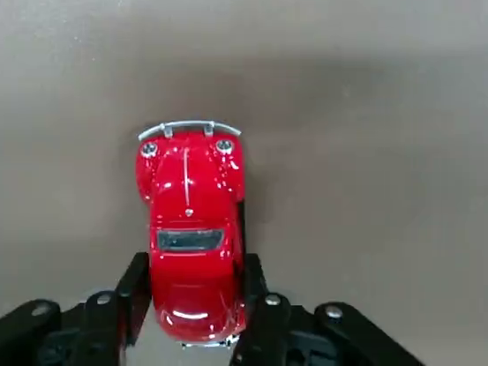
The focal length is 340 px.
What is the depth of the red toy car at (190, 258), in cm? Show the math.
True size ≈ 9.2 cm
Opposite edges: (189, 121), (192, 344)
Size in the image = √((192 - 189)² + (344 - 121)²) = 223 px
Distance from the camera = focal length · true size / size in the image = 340 · 9.2 / 223 = 14.0 cm
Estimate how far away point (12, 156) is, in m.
0.160
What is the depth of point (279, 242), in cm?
16.8
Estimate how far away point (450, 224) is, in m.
0.161
